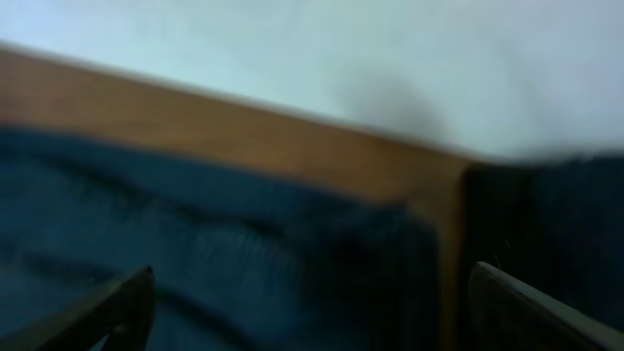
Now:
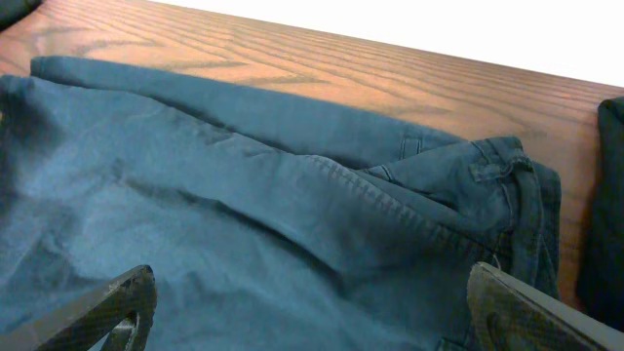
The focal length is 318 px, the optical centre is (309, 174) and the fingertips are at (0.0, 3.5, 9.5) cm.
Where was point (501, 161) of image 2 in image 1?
[391, 226]
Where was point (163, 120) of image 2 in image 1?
[73, 193]
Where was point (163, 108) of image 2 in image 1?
[70, 185]
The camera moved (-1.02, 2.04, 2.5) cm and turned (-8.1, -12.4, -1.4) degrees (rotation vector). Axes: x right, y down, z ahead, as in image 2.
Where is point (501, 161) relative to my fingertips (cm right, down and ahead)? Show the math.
Match in image 1: (391, 226)
Lens distortion: small, but the point shifts too little to triangulate reliably
Estimated depth ≈ 22.2 cm
Right of the camera ≈ 13.6 cm
Down from the camera ≈ -0.9 cm
From the fingertips = (right, down, depth) - fingertips = (13.6, -0.9, 22.2) - (0.0, 3.5, 9.5) = (13.6, -4.4, 12.7) cm
Would the fingertips close on that exact spot? no
